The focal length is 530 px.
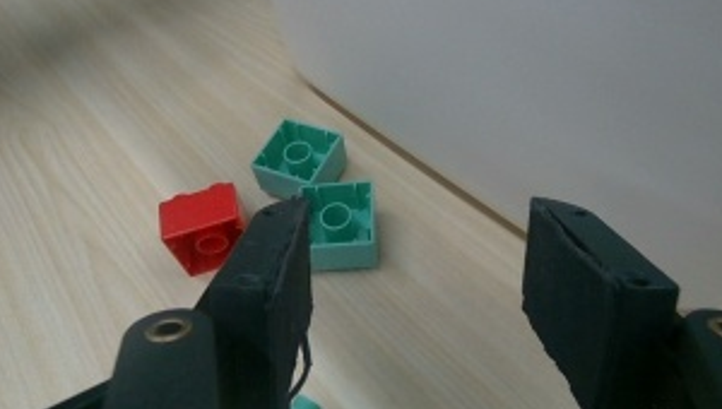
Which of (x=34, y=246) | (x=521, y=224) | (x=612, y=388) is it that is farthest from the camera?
(x=34, y=246)

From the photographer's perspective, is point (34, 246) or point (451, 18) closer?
point (451, 18)

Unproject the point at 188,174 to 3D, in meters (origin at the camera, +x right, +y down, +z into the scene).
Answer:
(-0.087, -0.015, 0.266)

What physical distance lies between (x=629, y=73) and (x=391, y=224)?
129 millimetres

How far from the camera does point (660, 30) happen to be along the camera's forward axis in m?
0.111

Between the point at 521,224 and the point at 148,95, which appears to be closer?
the point at 521,224

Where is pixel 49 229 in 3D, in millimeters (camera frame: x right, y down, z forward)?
(-151, 12, 256)

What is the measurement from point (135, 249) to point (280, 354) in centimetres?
19.1

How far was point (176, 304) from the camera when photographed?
0.224 m

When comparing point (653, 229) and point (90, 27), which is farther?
point (90, 27)

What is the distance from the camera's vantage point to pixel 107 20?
14.12 inches

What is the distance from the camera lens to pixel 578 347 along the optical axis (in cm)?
7.8

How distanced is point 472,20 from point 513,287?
0.357 feet

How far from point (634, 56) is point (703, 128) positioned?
2.4cm

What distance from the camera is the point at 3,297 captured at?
23.6 cm

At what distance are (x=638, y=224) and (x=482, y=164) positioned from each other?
0.061m

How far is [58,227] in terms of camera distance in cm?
25.6

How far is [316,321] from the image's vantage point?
212 mm

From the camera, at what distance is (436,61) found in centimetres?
17.8

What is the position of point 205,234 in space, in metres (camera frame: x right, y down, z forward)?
(-0.063, 0.012, 0.214)

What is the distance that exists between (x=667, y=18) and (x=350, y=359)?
0.499 feet

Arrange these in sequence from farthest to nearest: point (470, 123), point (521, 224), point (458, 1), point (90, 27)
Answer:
point (90, 27)
point (521, 224)
point (470, 123)
point (458, 1)

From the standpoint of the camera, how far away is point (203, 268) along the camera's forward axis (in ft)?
0.753
